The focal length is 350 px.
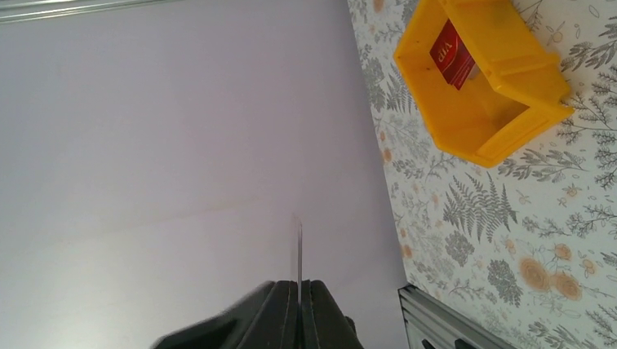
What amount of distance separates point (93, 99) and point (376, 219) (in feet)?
2.071

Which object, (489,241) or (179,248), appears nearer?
(489,241)

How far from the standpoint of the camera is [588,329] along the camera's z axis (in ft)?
1.208

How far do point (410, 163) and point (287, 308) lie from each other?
0.593 meters

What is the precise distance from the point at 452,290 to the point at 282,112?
466mm

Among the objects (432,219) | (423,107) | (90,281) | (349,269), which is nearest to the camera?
(423,107)

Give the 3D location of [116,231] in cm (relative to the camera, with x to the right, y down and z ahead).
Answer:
(-37.3, 11.2, 66.5)

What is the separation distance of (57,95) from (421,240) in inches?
28.96

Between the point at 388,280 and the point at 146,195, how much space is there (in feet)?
1.818

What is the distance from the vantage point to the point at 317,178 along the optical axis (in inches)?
29.90

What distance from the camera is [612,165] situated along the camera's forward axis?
1.007ft

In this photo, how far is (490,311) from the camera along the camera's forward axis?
0.515 meters

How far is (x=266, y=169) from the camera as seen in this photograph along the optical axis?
0.733 m

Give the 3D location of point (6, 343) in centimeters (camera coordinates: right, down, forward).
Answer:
(-55.8, 31.2, 62.4)

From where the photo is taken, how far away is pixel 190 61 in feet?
2.275

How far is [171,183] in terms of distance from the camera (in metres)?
0.689

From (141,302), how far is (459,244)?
59.6cm

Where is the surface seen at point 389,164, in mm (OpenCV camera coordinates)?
(164, -21, 717)

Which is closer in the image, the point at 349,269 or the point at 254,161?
the point at 254,161

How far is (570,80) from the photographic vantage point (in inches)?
12.75

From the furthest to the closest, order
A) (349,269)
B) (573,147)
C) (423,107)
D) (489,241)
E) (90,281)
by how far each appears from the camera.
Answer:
1. (349,269)
2. (90,281)
3. (489,241)
4. (423,107)
5. (573,147)

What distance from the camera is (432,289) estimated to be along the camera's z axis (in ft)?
2.185

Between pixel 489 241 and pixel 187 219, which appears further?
pixel 187 219
